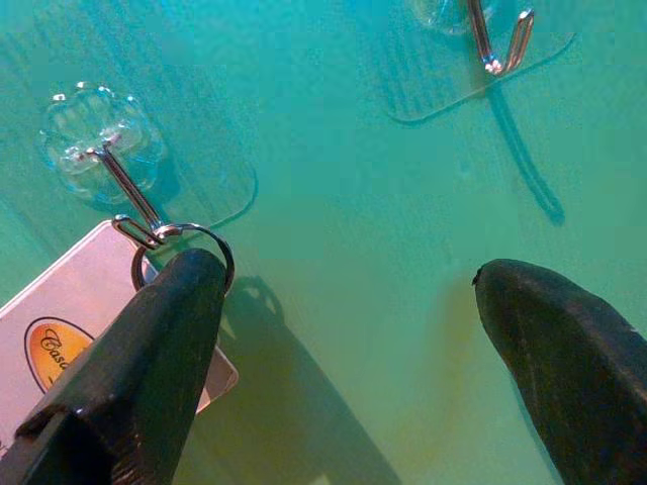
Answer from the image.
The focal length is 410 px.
i need the depth for the spot at pixel (461, 81)
A: 21.8 cm
B: 15.4 cm
C: 10.9 cm

C

From the viewpoint of this shot, is the spot at pixel (109, 390) under 2 cm away?
A: No
B: Yes

A

How far does the white tag located at (72, 307) lie from the point of view of this shot?
A: 6.1 cm
B: 26.8 cm
C: 10.0 cm
D: 16.3 cm

C

What is the depth value of the spot at pixel (345, 125)?
A: 10.9 cm
B: 36.5 cm
C: 20.0 cm
D: 66.8 cm

A

The white tag located at (72, 307) is how far from the spot at pixel (152, 311)?
A: 8.2 cm
B: 4.3 cm

B

From the spot at pixel (390, 312), how far is the spot at pixel (461, 81)?
A: 3.3 cm
B: 1.6 cm
C: 0.8 cm
D: 6.8 cm

D

